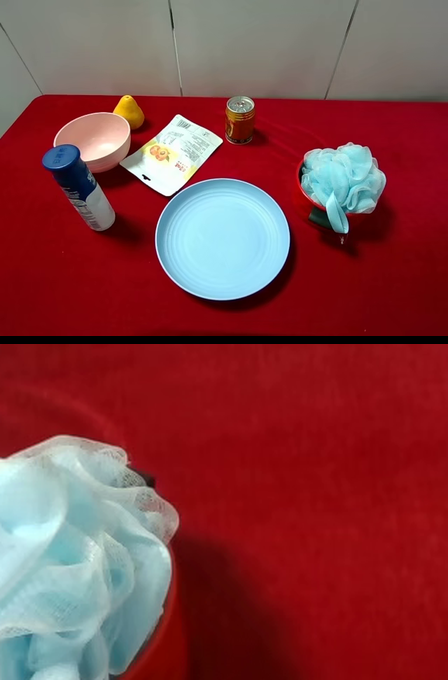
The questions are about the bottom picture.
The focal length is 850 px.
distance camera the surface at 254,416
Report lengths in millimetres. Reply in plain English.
The camera is separated from the surface at 254,416 by 544 millimetres.
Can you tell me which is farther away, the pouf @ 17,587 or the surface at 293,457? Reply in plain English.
Measured from the camera, the farther of the pouf @ 17,587 and the surface at 293,457 is the surface at 293,457.
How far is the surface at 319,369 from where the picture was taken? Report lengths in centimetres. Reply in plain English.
The surface at 319,369 sits 56.7 centimetres from the camera.
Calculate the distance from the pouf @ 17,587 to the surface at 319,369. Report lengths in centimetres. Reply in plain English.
The distance of the pouf @ 17,587 from the surface at 319,369 is about 30.5 centimetres.
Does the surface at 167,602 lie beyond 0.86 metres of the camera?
no
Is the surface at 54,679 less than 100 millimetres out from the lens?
no
